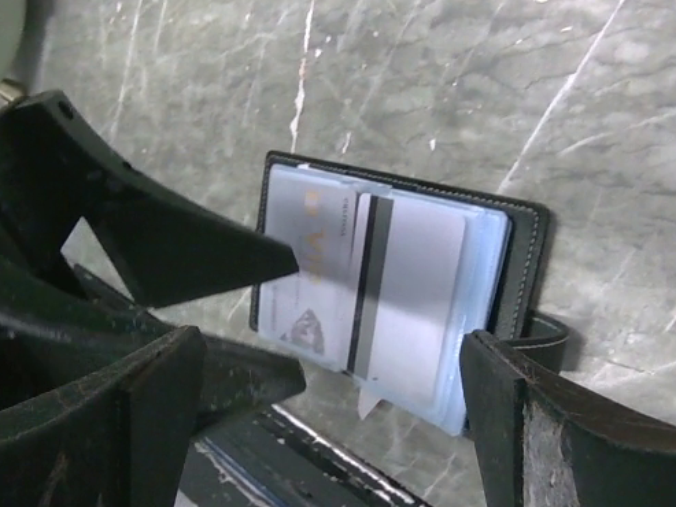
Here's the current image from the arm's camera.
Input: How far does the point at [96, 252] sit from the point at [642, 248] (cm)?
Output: My estimate is 41.1 centimetres.
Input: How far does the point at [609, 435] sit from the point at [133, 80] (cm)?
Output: My estimate is 39.3 centimetres.
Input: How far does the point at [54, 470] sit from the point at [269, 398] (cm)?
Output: My estimate is 11.3 centimetres.
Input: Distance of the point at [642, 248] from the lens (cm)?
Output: The point at [642, 248] sits about 18.0 centimetres away.
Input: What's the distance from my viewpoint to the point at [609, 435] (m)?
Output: 0.069 metres or so.
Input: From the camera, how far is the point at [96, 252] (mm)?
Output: I'd estimate 455 millimetres.
